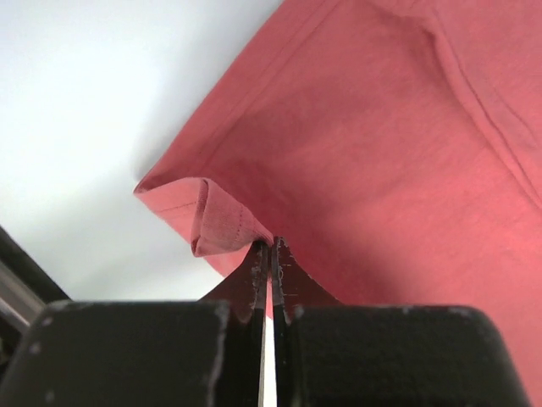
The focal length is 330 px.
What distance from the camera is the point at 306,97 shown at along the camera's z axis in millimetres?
167

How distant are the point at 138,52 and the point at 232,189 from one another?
8.2cm

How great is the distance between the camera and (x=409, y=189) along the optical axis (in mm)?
191

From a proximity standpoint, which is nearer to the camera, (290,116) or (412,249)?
(290,116)

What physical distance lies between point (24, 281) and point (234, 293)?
0.221 metres

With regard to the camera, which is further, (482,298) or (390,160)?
(482,298)

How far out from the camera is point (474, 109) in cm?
17.1

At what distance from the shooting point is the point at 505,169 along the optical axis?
0.188 meters

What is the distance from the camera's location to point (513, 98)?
170 millimetres

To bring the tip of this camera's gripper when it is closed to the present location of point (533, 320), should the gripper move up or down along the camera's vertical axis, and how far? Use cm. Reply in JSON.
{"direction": "down", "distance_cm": 7.6}

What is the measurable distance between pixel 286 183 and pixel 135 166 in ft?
0.276

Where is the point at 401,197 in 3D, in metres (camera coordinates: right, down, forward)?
(0.077, 0.000, 0.193)

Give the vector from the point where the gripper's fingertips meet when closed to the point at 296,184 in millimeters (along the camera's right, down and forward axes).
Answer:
(17, -26, 38)

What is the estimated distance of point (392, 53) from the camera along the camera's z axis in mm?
160

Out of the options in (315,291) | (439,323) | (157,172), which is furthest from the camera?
(157,172)

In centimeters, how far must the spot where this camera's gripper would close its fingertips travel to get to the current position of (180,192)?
5.0

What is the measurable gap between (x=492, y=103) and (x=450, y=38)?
0.043 meters

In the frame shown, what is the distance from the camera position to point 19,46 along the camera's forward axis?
0.155m

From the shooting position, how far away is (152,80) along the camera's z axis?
163 mm

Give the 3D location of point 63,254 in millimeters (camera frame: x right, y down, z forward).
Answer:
(-130, 36, 205)

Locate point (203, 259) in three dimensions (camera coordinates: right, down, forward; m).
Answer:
(-0.043, 0.039, 0.211)

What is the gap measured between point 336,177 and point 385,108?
0.044 meters

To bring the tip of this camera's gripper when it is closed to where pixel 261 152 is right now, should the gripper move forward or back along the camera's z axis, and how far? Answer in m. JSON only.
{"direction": "forward", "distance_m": 0.030}

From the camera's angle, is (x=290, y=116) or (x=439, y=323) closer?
(x=439, y=323)

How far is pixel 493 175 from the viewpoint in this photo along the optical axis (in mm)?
190

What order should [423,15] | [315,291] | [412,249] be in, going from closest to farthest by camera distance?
[315,291], [423,15], [412,249]

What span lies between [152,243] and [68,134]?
7.6cm
